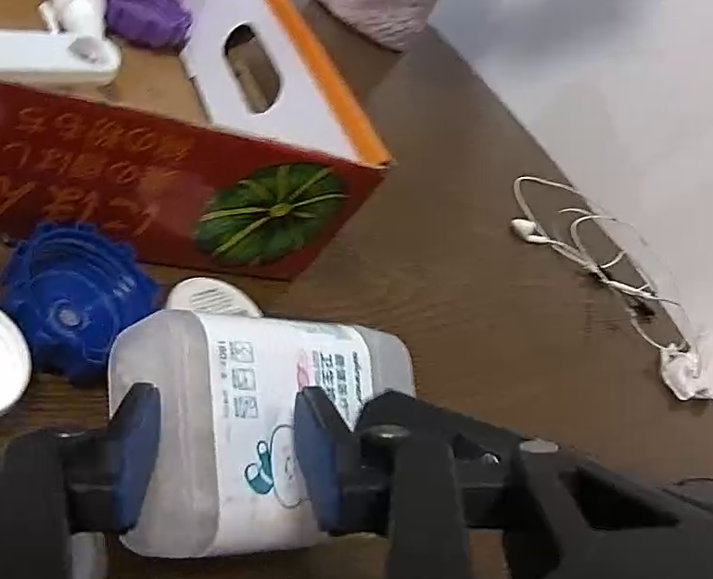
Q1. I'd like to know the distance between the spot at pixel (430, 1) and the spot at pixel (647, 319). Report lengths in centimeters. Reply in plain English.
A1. The distance separating the spot at pixel (430, 1) and the spot at pixel (647, 319) is roughly 35.0 cm.

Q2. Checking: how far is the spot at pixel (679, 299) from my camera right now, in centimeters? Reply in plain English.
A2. The distance from the camera to the spot at pixel (679, 299) comes out to 61.9 cm.

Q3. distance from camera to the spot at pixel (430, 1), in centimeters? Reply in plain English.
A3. The range from the camera to the spot at pixel (430, 1) is 61.4 cm.

